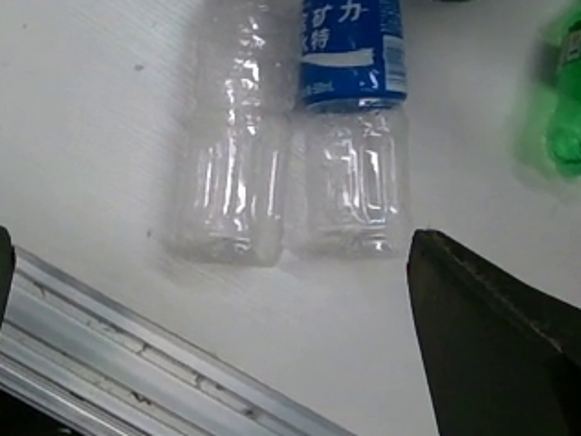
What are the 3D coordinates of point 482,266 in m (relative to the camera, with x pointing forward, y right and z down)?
(0.119, 0.031, 0.008)

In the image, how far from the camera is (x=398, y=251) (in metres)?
0.478

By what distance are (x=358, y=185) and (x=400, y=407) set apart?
0.151m

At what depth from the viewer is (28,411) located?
0.427 metres

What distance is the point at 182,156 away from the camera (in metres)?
0.452

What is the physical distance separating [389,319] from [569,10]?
257 mm

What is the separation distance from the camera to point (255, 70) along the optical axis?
1.354ft

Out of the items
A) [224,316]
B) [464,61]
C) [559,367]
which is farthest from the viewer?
[464,61]

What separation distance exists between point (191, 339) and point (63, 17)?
0.217m

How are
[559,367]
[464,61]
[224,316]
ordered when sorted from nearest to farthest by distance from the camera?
[559,367], [224,316], [464,61]

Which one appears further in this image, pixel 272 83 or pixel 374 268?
pixel 374 268

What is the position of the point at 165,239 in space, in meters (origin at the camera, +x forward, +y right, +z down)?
(0.449, -0.078, 0.013)

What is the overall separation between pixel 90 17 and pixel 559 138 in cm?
31.4

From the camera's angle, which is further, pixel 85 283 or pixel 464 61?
pixel 464 61

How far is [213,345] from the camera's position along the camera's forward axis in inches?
18.02

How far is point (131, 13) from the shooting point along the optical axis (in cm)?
44.0

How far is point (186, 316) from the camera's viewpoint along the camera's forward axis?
45.3cm

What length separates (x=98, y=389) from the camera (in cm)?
44.3

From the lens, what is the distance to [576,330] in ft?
0.310

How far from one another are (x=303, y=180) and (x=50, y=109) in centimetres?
16.6

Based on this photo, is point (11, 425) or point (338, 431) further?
point (338, 431)

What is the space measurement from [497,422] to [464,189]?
41.1 centimetres

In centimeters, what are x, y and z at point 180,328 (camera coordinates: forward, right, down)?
(45.2, -6.9, 6.9)
